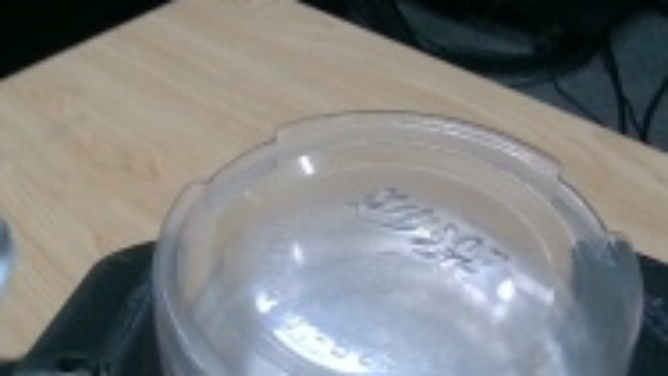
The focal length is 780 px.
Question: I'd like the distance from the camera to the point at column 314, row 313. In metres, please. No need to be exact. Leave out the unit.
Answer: 0.08

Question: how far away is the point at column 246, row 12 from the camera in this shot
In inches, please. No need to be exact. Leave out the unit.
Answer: 22

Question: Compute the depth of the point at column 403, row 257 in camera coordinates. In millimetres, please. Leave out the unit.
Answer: 85

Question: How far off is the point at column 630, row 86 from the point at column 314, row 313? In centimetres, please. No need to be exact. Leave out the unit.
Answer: 166

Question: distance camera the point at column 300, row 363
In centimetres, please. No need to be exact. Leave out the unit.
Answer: 7

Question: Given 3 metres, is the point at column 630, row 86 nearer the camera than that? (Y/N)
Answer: Y.

